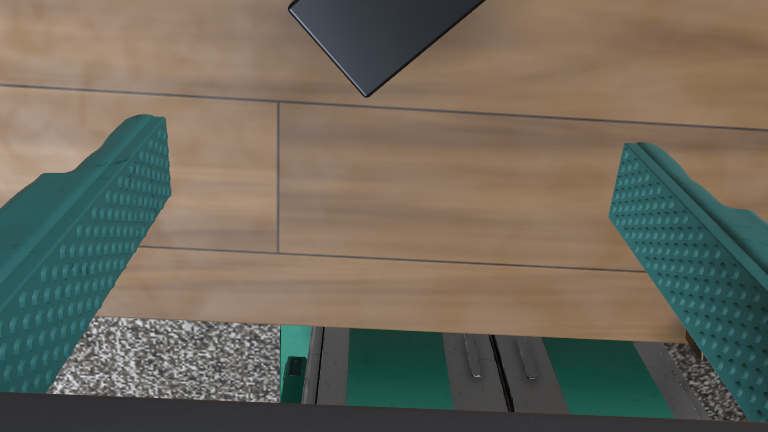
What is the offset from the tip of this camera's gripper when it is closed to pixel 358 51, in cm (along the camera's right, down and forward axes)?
(-1.4, -5.4, 8.9)

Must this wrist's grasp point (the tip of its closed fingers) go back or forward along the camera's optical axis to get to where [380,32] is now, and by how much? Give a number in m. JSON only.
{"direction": "forward", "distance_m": 0.086}

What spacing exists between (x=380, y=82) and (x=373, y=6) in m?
0.03

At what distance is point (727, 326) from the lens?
5.62 inches

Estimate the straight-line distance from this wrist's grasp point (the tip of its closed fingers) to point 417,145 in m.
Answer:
0.18

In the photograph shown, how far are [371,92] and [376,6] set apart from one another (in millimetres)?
36

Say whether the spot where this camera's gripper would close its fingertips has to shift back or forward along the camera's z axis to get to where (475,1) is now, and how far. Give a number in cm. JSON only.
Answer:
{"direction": "forward", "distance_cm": 8.1}

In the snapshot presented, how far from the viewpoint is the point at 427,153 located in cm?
38.7

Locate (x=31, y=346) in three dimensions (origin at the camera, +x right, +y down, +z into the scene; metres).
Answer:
(-0.059, 0.022, 0.121)

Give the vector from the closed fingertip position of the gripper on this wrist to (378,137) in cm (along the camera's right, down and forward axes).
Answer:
(-0.6, -2.8, 17.5)

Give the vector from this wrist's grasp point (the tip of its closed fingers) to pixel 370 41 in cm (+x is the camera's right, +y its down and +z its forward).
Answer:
(-0.9, -5.8, 8.7)

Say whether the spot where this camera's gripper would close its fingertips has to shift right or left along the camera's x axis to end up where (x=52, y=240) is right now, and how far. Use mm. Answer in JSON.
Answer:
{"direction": "left", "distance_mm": 64}

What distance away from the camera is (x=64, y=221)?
138 millimetres

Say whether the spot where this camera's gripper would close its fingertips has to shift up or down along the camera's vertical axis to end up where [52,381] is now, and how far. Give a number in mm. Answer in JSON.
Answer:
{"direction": "down", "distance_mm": 44}

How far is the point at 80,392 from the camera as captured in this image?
4.681ft

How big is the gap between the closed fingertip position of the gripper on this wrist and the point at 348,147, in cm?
18.0

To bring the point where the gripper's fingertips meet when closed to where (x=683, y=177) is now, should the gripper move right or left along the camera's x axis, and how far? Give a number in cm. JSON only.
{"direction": "right", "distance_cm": 7.2}

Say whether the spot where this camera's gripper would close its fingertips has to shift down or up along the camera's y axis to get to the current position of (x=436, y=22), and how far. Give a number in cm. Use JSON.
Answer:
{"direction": "up", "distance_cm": 6.5}

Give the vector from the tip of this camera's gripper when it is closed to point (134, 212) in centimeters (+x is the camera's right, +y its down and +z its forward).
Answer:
(-6.4, 1.3, -3.2)

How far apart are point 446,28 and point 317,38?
53 mm
